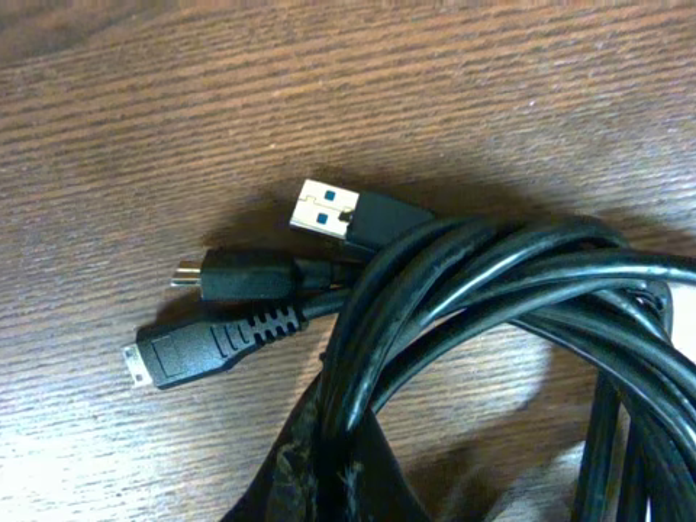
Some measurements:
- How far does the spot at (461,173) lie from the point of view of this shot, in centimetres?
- 10.8 centimetres.
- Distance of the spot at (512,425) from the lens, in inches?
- 4.8 inches.
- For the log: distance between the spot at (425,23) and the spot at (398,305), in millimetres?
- 62 millimetres.
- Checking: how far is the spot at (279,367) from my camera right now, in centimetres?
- 11.7 centimetres.
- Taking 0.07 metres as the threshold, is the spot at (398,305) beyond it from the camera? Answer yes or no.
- Yes.
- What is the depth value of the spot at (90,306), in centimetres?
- 11.3 centimetres.
